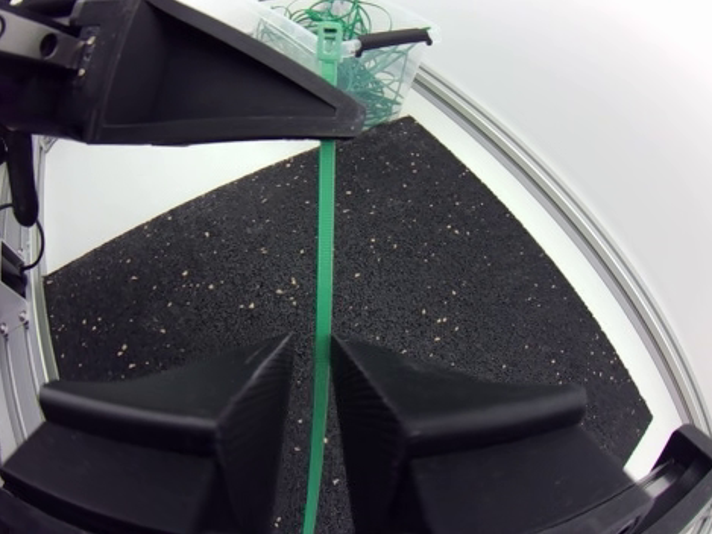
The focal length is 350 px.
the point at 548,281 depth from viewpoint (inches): 15.6
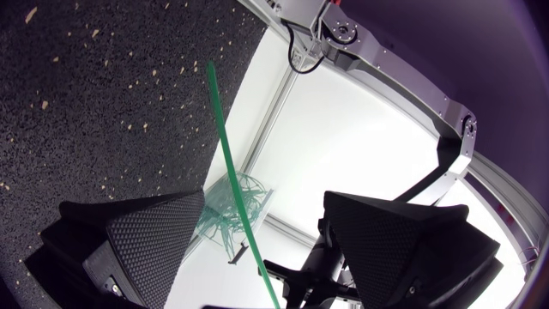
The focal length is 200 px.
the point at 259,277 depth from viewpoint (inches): 24.2
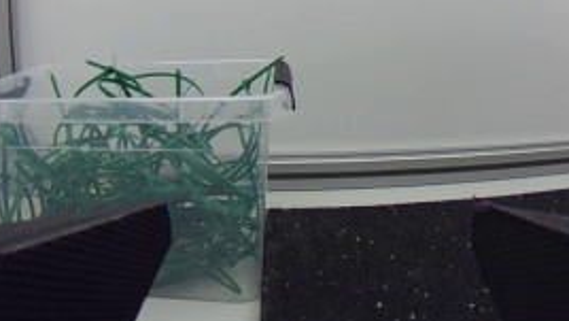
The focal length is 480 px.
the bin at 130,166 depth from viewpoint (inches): 13.4
